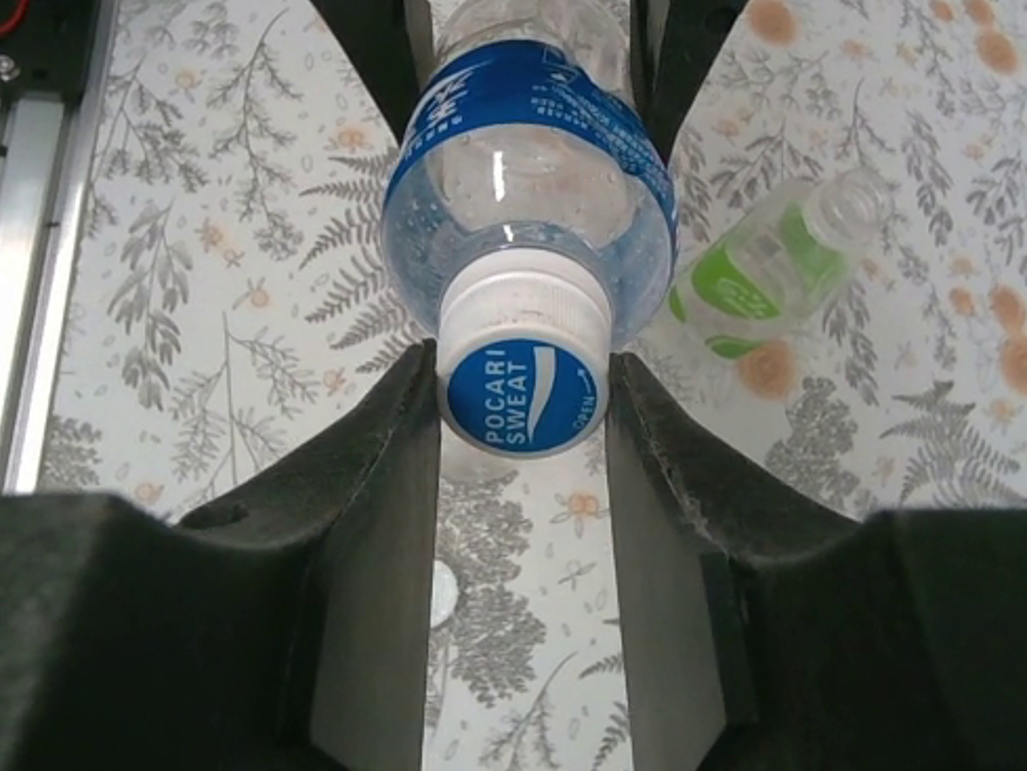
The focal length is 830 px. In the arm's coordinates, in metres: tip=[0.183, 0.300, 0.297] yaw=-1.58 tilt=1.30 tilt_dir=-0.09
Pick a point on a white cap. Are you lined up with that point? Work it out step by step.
White cap: at (526, 318)
Where the gripper would land if it went straight down: (527, 369)
Offset right in the image ≈ -0.006 m
Offset up in the image ≈ 0.003 m
Image right, in the arm's axes = (cos(yaw), sin(yaw)) = (cos(-1.58), sin(-1.58)) = (-0.009, -1.000)
Image up, in the arm's axes = (-sin(yaw), cos(yaw)) = (1.000, -0.009)
Move = offset right * image right + offset up * image up = -0.006 * (-0.009, -1.000) + 0.003 * (1.000, -0.009) = (0.003, 0.006) m
New position = tip + move = (0.183, 0.300) + (0.003, 0.006) = (0.186, 0.306) m
Distance to move = sqrt(0.003^2 + 0.006^2) = 0.007 m
Lined up (within 0.02 m)? 0.007 < 0.02, so yes
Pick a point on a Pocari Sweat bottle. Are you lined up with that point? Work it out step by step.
Pocari Sweat bottle: at (530, 219)
Where the gripper would land if it went straight down: (527, 369)
Offset right in the image ≈ -0.002 m
Offset up in the image ≈ 0.026 m
Image right, in the arm's axes = (cos(yaw), sin(yaw)) = (cos(-1.58), sin(-1.58)) = (-0.009, -1.000)
Image up, in the arm's axes = (-sin(yaw), cos(yaw)) = (1.000, -0.009)
Move = offset right * image right + offset up * image up = -0.002 * (-0.009, -1.000) + 0.026 * (1.000, -0.009) = (0.026, 0.002) m
New position = tip + move = (0.183, 0.300) + (0.026, 0.002) = (0.209, 0.302) m
Distance to move = sqrt(0.026^2 + 0.002^2) = 0.026 m
Lined up (within 0.02 m)? 0.026 >= 0.02, so no
